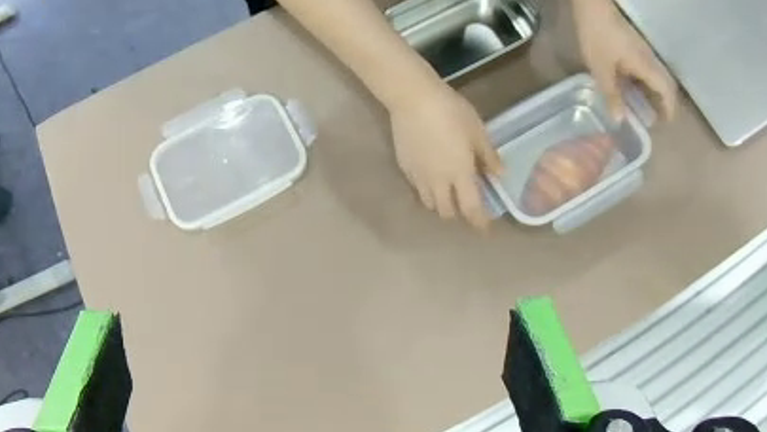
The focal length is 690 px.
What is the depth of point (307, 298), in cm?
77.1
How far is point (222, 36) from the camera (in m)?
0.944
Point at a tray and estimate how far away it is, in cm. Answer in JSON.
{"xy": [749, 44], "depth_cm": 82.0}
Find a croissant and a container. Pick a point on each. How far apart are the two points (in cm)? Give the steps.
Croissant: at (569, 167), depth ≈ 74.3 cm
Container: at (228, 154), depth ≈ 86.2 cm
Offset in the image plane ≈ 39.7 cm
Depth offset = 86.2 − 74.3 = 11.9 cm
Distance = √(offset in the image plane² + depth offset²) = √(39.7² + 11.9²) = 41.4 cm
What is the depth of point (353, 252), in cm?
78.6
